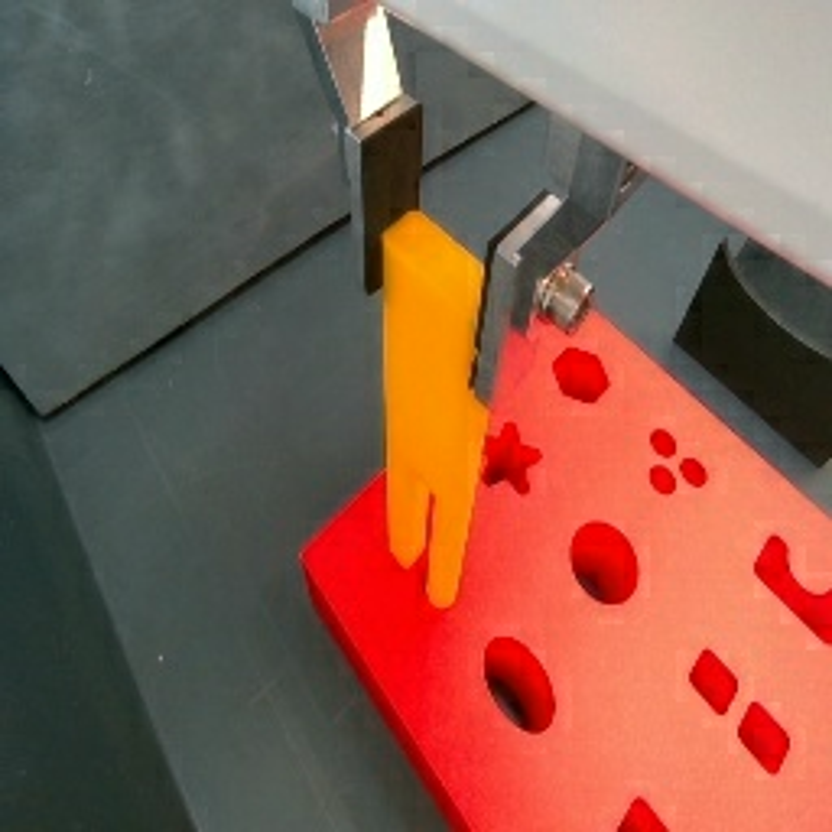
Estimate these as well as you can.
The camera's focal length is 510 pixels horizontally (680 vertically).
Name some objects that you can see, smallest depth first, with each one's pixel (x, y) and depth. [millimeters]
1. red board with holes: [635, 638]; 247 mm
2. black plastic part: [788, 381]; 347 mm

